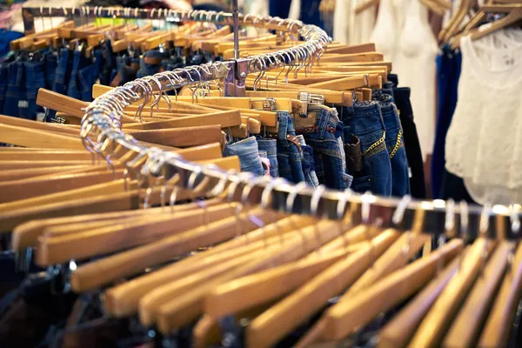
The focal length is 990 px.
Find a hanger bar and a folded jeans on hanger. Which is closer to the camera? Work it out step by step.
Hanger bar: pixel (152, 14), depth ≈ 377.4 cm
Folded jeans on hanger: pixel (370, 146), depth ≈ 274.8 cm
Depths: 274.8 < 377.4
Closer to the camera: folded jeans on hanger
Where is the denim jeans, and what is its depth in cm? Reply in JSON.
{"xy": [395, 146], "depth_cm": 284.7}
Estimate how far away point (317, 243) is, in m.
1.786
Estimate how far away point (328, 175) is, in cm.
262.5
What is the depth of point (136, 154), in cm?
194.1
